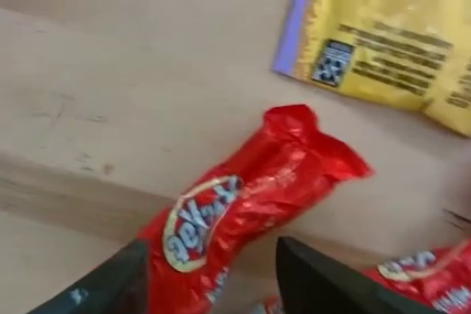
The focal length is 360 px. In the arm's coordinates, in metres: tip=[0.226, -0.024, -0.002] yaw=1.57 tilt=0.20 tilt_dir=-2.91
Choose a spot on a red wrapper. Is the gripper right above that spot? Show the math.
Red wrapper: pixel (291, 163)
Going straight down, the gripper lands at: (223, 257)
Error right in the image: about 0.018 m
Error up in the image: about 0.029 m
Image right, in the arm's axes = (cos(yaw), sin(yaw)) = (cos(1.57), sin(1.57)) = (0.001, 1.000)
Image up, in the arm's axes = (-sin(yaw), cos(yaw)) = (-1.000, 0.001)
Move = error right * image right + error up * image up = 0.018 * (0.001, 1.000) + 0.029 * (-1.000, 0.001) = (-0.029, 0.018) m
New position = tip + move = (0.226, -0.024) + (-0.029, 0.018) = (0.197, -0.006) m
Distance to move = sqrt((-0.029)^2 + 0.018^2) = 0.034 m
Lined up (within 0.02 m)? 0.034 >= 0.02, so no
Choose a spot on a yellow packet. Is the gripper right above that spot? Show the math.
Yellow packet: pixel (424, 55)
Going straight down, the gripper lands at: (223, 257)
Error right in the image: about 0.057 m
Error up in the image: about 0.060 m
Image right, in the arm's axes = (cos(yaw), sin(yaw)) = (cos(1.57), sin(1.57)) = (0.001, 1.000)
Image up, in the arm's axes = (-sin(yaw), cos(yaw)) = (-1.000, 0.001)
Move = error right * image right + error up * image up = 0.057 * (0.001, 1.000) + 0.060 * (-1.000, 0.001) = (-0.060, 0.057) m
New position = tip + move = (0.226, -0.024) + (-0.060, 0.057) = (0.166, 0.033) m
Distance to move = sqrt((-0.060)^2 + 0.057^2) = 0.083 m
Lined up (within 0.02 m)? 0.083 >= 0.02, so no
